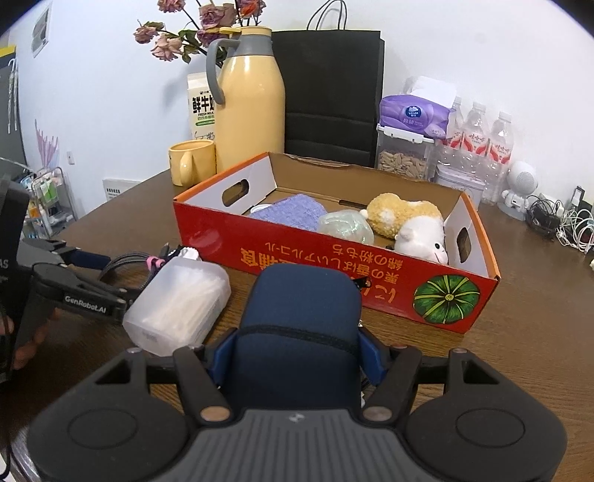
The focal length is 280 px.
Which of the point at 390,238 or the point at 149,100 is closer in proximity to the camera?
the point at 390,238

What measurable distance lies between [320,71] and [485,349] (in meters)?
0.557

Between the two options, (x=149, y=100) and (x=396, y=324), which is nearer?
(x=396, y=324)

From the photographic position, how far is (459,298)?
0.677ft

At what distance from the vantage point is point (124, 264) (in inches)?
11.54

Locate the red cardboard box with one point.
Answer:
[335, 264]

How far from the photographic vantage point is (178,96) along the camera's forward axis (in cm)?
70.5

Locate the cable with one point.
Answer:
(126, 259)

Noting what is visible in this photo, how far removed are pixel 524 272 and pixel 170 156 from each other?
0.650 meters

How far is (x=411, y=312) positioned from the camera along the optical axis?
23.6 cm

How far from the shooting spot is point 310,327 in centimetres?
11.5

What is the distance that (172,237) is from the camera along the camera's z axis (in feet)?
1.140

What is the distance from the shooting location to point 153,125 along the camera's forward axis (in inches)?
31.46

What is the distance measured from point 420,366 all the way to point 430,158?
0.507 m

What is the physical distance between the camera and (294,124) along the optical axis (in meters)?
0.547

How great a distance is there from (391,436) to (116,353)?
23.6 cm

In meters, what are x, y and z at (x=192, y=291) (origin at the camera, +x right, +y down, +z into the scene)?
(-0.086, 0.020, 0.213)

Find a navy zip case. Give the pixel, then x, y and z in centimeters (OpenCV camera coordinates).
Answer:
[300,315], at (0.1, 2.1, 12.0)

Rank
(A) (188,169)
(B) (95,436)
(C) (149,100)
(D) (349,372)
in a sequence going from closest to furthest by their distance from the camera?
1. (B) (95,436)
2. (D) (349,372)
3. (A) (188,169)
4. (C) (149,100)

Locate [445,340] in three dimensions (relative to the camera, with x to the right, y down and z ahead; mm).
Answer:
(136, 67, 224)
